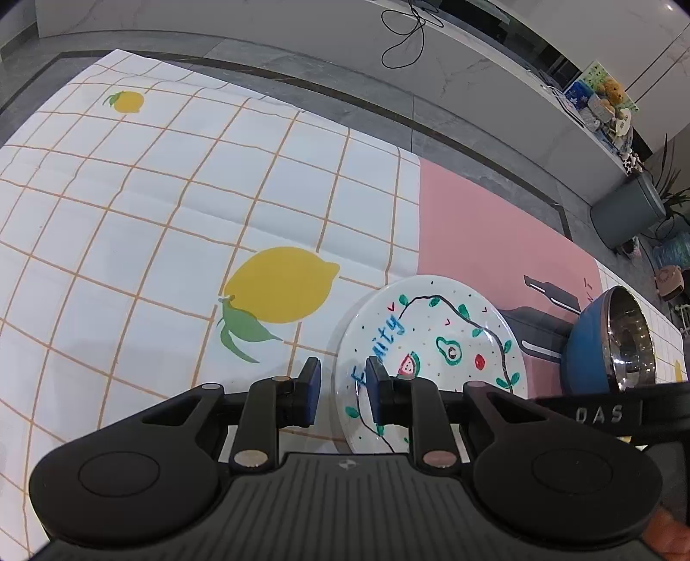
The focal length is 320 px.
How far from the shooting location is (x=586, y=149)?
1.017 m

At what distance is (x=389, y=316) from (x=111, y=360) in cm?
16.5

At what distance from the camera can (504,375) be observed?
20.4 cm

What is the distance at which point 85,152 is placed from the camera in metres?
0.170

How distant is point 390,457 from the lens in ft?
0.202

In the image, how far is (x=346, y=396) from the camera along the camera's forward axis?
167 millimetres

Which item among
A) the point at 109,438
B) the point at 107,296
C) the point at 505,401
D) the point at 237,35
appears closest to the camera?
the point at 109,438

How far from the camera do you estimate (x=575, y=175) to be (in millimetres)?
1159

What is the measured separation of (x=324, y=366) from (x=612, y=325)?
0.811ft

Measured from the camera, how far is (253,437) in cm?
6.8

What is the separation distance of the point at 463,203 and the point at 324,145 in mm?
131

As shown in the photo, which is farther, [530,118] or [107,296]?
[530,118]

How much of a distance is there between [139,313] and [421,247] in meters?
0.192

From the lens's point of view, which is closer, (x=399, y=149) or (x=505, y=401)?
(x=505, y=401)

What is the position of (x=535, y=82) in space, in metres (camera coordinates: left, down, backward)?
(-0.774, -0.847, -0.945)

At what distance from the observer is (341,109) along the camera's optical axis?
0.876 meters

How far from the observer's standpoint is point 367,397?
0.560 feet

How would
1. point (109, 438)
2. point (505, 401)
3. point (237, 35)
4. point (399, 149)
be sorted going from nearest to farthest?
point (109, 438)
point (505, 401)
point (399, 149)
point (237, 35)

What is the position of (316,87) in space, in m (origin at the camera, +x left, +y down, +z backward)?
(0.098, -0.649, -0.890)

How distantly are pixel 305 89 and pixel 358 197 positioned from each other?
86.8cm

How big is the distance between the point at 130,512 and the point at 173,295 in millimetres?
142

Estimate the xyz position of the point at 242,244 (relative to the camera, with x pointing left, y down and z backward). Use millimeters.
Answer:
(63, -27, -186)

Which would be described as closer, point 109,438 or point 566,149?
point 109,438
